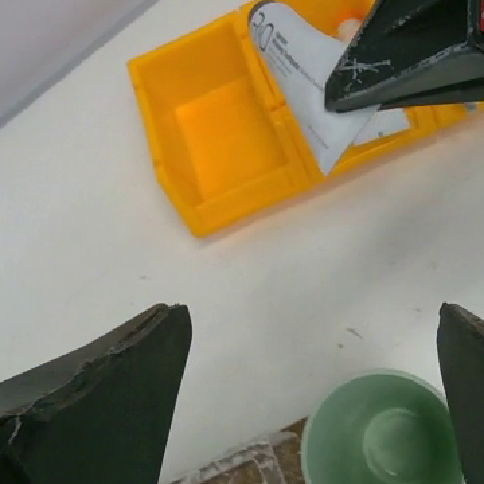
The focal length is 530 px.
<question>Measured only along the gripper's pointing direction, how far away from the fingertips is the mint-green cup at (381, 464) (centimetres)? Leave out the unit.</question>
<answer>4.7</answer>
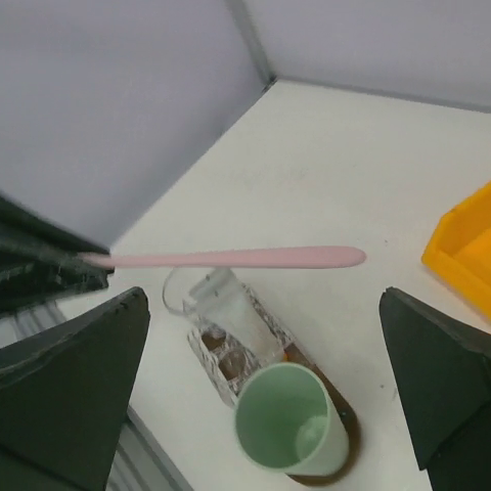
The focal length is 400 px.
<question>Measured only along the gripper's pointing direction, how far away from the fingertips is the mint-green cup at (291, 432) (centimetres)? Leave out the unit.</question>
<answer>3.7</answer>
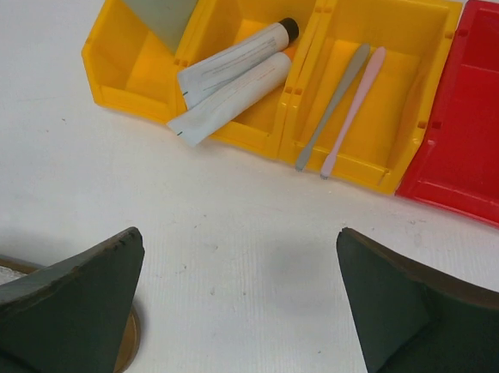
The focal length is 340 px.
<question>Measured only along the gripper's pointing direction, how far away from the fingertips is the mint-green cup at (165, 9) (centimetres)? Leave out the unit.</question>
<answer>27.2</answer>
